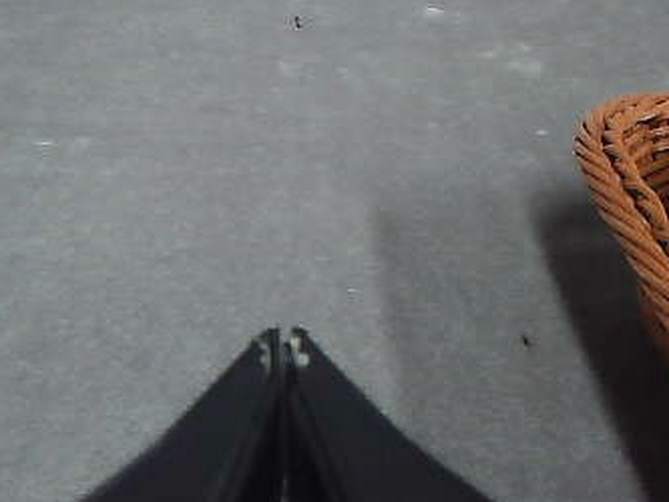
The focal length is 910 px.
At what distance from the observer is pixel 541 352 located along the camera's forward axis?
0.992 feet

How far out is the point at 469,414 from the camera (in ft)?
0.922

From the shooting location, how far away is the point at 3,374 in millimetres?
289

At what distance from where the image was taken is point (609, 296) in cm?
32.4

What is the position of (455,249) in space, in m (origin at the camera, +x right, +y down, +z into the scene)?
(0.045, -0.001, 0.343)

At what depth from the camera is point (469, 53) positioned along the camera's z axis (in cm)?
47.0

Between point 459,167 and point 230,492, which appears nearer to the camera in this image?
point 230,492

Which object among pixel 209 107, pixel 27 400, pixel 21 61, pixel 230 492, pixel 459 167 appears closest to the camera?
pixel 230 492

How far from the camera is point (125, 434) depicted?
0.892ft

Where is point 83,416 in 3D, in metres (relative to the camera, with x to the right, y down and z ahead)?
(-0.076, 0.050, 0.277)

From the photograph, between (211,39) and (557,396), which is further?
(211,39)

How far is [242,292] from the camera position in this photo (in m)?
0.322

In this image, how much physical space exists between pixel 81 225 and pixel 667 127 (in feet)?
0.702

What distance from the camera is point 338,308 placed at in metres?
0.317

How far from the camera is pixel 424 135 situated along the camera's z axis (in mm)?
406

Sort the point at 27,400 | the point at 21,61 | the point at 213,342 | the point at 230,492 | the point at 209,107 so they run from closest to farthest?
the point at 230,492
the point at 27,400
the point at 213,342
the point at 209,107
the point at 21,61

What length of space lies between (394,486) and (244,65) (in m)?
0.390

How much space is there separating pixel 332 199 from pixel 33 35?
0.731ft

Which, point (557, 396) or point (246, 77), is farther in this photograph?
point (246, 77)

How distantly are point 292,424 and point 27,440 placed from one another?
0.183m

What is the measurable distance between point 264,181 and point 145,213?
5.1 centimetres

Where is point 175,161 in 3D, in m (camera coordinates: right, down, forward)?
(-0.068, -0.038, 0.387)

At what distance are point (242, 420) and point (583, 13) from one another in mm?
460
